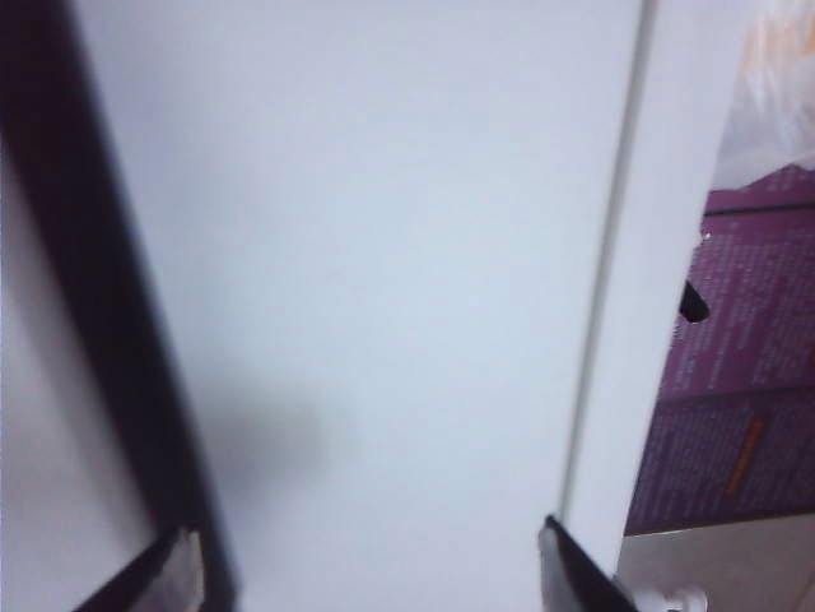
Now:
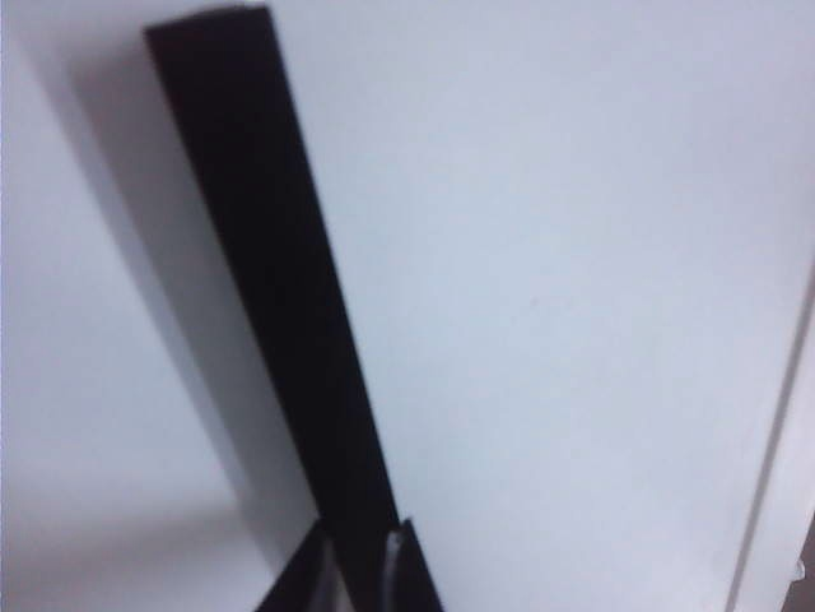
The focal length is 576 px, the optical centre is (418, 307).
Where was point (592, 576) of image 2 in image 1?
[435, 554]
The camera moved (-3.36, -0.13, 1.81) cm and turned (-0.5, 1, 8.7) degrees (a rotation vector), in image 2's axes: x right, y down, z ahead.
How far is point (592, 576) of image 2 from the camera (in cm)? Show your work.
Same point in image 1: (435, 554)
Lens distortion: small
With the camera's turn undone = (435, 554) rotated by (0.5, -1, -8.7) degrees = (462, 543)
Parallax in x = 462 − 592 = -130 px
Pixels from centre = 462 − 418 = 44 px
Depth = (focal length × move right − pixels from centre × move ahead) / parallax = (576 × (-3.36) − 44 × 1.81) / (-130) = (-1935.36 − 79.64) / (-130) = -2015 / (-130) = 15.5 cm
